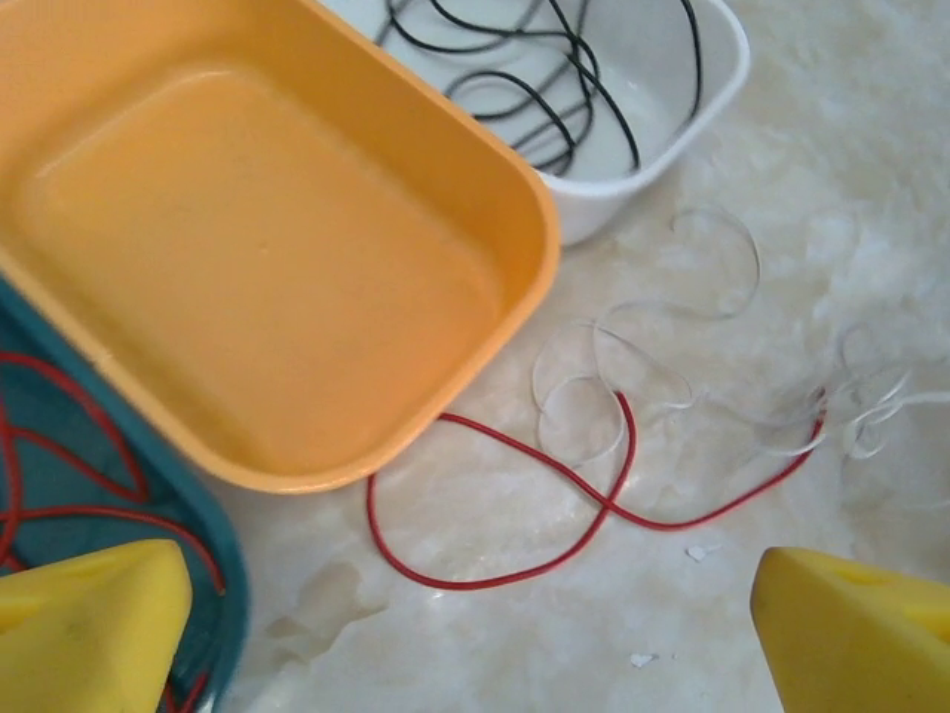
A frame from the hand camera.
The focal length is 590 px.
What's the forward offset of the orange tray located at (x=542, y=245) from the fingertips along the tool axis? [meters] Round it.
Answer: 0.15 meters in the pointing direction.
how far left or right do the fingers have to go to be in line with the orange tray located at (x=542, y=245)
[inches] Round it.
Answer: Just about 1 inch right.
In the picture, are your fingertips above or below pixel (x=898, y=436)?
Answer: In the picture, the fingertips are below pixel (x=898, y=436).
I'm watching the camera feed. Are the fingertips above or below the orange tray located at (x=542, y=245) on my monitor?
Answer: In the image, the fingertips are below the orange tray located at (x=542, y=245).
